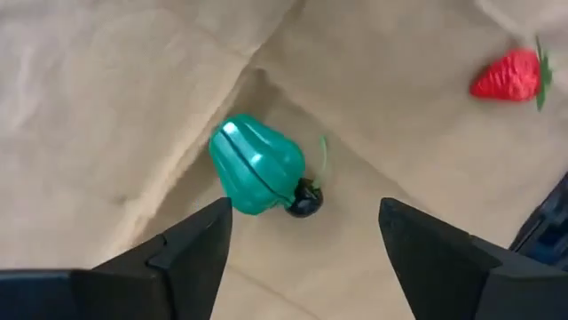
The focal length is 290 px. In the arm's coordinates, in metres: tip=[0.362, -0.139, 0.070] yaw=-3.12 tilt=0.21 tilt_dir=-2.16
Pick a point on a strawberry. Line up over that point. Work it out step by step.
Strawberry: at (516, 80)
Where the gripper would land: (295, 184)
Gap right in the picture ≈ 0.131 m
Gap up in the picture ≈ 0.056 m
Picture right, in the arm's axes = (cos(yaw), sin(yaw)) = (cos(-3.12), sin(-3.12)) = (-1.000, -0.022)
Picture up, in the arm's axes = (-sin(yaw), cos(yaw)) = (0.022, -1.000)
Move = gap right × picture right + gap up × picture up = 0.131 × (-1.000, -0.022) + 0.056 × (0.022, -1.000) = (-0.130, -0.059) m
Target = tip + move = (0.362, -0.139) + (-0.130, -0.059) = (0.232, -0.198) m
Distance to move = √((-0.130)² + (-0.059)²) = 0.143 m
Lined up to begin with (within 0.02 m)? 0.143 ≥ 0.02, so no
